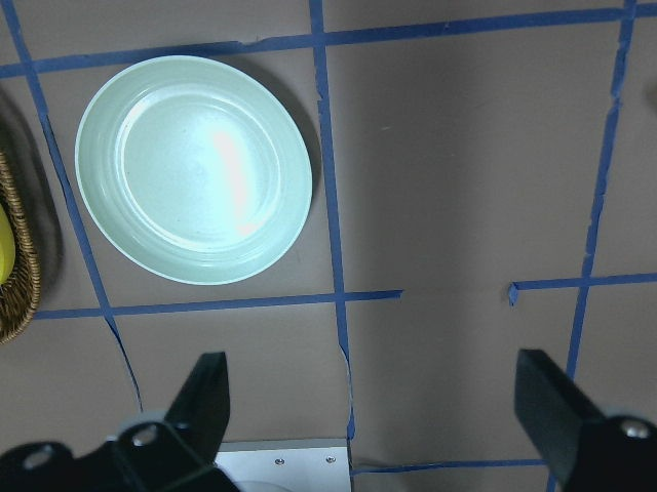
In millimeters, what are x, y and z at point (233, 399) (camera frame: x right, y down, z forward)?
(-114, 171, 531)

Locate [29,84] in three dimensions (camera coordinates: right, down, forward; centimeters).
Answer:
(-25.2, -13.2, 39.1)

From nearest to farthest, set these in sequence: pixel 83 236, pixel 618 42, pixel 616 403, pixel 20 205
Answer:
pixel 618 42, pixel 20 205, pixel 83 236, pixel 616 403

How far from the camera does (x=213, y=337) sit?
49.4 cm

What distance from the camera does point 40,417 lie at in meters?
0.549

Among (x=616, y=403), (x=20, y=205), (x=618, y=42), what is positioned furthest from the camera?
(x=616, y=403)

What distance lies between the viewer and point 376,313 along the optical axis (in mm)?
479

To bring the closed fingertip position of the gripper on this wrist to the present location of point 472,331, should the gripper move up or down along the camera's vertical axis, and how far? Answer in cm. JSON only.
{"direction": "down", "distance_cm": 4.9}

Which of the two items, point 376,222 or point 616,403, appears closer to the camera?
point 376,222

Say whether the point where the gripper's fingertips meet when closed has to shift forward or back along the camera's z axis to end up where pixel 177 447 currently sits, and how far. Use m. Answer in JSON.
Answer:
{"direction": "back", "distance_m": 0.063}

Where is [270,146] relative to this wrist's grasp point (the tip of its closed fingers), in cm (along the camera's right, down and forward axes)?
(-6.7, -12.2, 24.2)

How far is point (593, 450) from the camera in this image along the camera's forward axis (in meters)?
0.094

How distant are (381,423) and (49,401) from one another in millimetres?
374

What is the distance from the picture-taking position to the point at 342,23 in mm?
368

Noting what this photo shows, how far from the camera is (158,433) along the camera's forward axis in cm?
10.0

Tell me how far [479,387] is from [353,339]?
151 mm

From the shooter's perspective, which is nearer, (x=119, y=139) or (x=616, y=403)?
(x=119, y=139)

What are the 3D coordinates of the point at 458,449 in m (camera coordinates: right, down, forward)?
(0.142, 0.239, 0.559)

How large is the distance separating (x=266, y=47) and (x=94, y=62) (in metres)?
0.139

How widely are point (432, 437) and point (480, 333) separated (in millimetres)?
150

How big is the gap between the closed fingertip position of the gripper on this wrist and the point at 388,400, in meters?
0.394

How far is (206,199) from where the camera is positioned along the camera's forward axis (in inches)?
16.69

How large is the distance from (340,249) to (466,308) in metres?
0.140

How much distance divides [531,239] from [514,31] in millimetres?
181

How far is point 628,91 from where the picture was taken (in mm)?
386

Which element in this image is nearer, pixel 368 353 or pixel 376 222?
pixel 376 222

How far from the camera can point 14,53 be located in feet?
1.251
